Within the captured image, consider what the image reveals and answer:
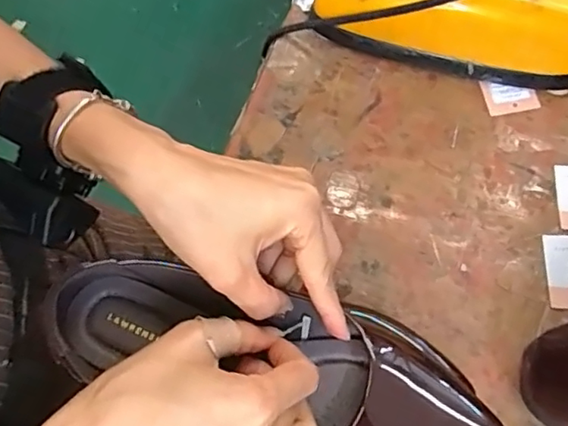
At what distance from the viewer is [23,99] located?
1.003 ft

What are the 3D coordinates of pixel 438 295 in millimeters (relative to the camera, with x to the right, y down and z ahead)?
(103, 55, 376)

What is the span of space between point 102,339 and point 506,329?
25.0 cm

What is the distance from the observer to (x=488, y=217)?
39.1 centimetres

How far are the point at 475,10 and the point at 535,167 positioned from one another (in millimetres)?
121

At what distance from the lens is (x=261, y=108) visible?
433 mm

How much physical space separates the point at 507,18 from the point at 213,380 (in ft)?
0.957

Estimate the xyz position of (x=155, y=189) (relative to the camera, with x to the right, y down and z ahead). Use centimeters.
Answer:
(-6.2, -1.2, 28.0)

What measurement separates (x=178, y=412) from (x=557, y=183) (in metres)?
0.297

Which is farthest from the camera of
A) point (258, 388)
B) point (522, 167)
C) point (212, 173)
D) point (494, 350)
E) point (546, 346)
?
point (522, 167)

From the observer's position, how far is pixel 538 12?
0.359 m

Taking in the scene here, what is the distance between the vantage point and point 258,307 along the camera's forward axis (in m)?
0.303

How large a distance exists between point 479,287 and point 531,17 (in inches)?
7.25

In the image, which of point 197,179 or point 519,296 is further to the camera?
point 519,296

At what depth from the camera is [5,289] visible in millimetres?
365

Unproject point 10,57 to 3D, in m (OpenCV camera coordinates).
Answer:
(-0.147, -0.084, 0.313)

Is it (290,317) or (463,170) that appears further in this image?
(463,170)

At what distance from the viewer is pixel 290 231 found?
286 millimetres

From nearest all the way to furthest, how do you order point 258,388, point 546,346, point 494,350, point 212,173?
point 258,388 < point 212,173 < point 546,346 < point 494,350

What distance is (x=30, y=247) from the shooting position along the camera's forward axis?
0.424m

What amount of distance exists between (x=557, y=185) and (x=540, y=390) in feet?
0.487

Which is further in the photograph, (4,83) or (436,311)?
(436,311)

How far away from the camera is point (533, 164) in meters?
0.399
